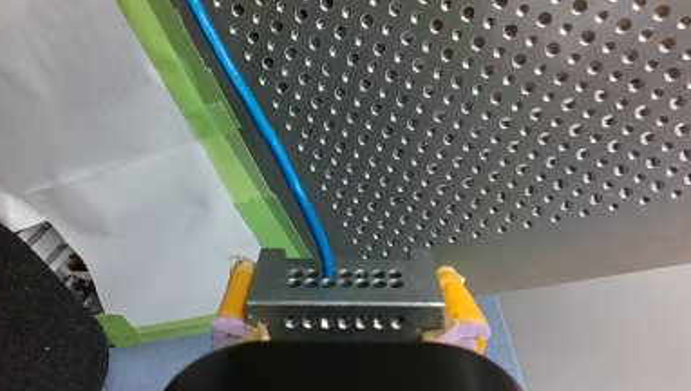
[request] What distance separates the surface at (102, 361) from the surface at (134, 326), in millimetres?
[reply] 58 mm or so.
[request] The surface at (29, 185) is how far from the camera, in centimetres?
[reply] Maybe 56.9 cm.
